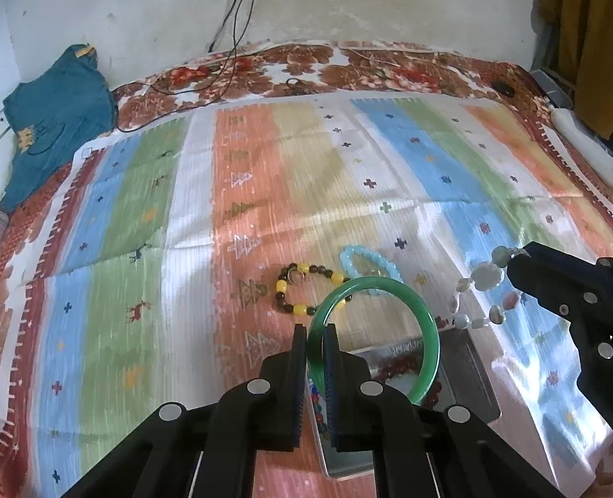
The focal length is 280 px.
<question>How far from the camera would you say the spot at x=336, y=439 is? Report lengths in millimetres.</question>
<answer>62 mm</answer>
<question>I'd like the distance from the camera to the spot at x=243, y=40. Report lengths in millimetres.</question>
<answer>724 mm</answer>
<question>From the camera's viewpoint, is the spot at x=452, y=292 closer in than the spot at x=154, y=188?</question>
<answer>Yes</answer>
<question>Tell me the distance from the viewpoint to the spot at x=110, y=103. Report lengths in millimetres.</question>
<answer>610 mm</answer>
<question>From the camera, how far is the spot at x=357, y=216? Report lengths in millimetres.</question>
<answer>362 mm</answer>
<question>Could you work out the distance between the spot at x=336, y=439 and the spot at x=452, y=292? Report lengths in millimetres.</question>
<answer>277 mm</answer>
<question>For this image, determine the depth of the spot at x=401, y=410. Report lengths in millimetres.</question>
<answer>64 mm</answer>
